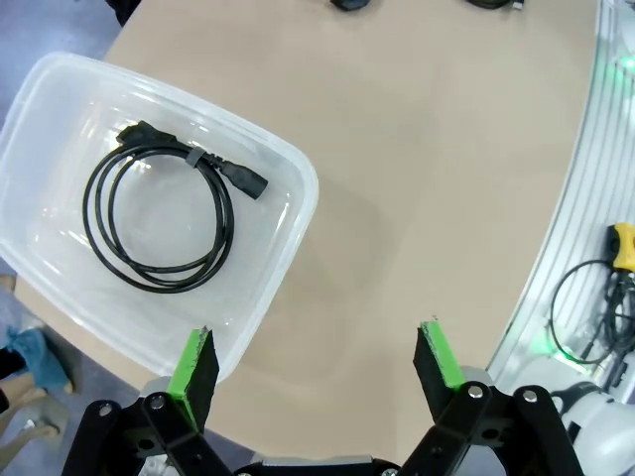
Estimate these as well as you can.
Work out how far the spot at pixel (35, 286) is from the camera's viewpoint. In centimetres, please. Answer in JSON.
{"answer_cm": 25}
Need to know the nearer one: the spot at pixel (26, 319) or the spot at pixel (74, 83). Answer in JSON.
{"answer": "spot at pixel (74, 83)"}
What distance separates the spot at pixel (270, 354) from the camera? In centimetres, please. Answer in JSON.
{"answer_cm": 38}
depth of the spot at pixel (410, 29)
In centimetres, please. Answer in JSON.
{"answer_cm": 37}
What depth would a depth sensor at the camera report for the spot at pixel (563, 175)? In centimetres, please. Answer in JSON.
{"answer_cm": 37}
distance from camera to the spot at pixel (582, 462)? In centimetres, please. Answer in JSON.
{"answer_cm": 31}
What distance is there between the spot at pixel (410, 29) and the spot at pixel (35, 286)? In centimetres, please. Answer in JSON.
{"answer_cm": 48}
